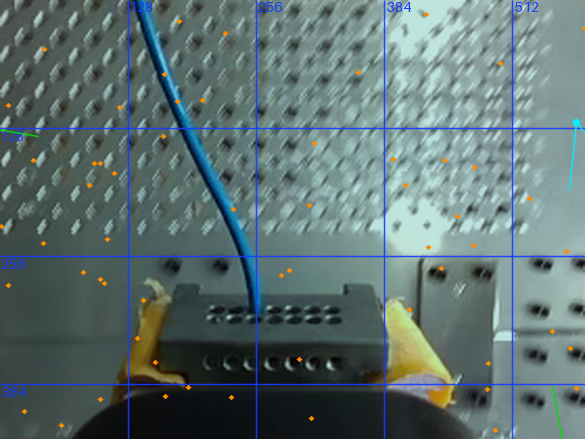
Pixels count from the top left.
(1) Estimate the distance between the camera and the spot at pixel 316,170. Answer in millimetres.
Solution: 401 millimetres
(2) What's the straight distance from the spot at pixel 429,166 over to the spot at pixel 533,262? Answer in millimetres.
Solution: 96 millimetres
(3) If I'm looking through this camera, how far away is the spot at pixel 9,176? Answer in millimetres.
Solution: 375 millimetres
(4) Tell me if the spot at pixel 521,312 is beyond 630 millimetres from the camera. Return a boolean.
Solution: false
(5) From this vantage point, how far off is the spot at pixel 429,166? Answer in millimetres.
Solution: 411 millimetres
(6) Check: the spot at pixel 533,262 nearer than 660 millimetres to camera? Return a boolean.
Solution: true
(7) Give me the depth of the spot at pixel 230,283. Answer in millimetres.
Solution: 398 millimetres
